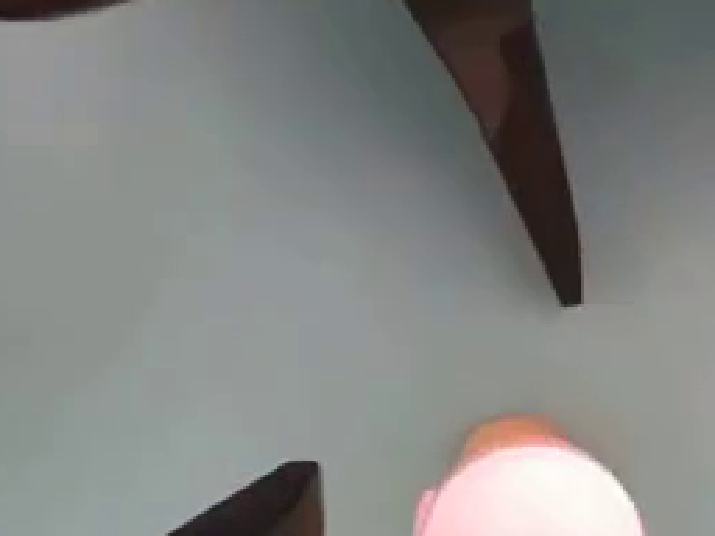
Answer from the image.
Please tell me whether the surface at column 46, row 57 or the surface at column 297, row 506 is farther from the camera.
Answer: the surface at column 46, row 57
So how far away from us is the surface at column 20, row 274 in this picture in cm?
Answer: roughly 17 centimetres
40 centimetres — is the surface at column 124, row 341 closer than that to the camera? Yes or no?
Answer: yes
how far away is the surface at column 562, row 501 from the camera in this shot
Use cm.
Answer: roughly 10 centimetres
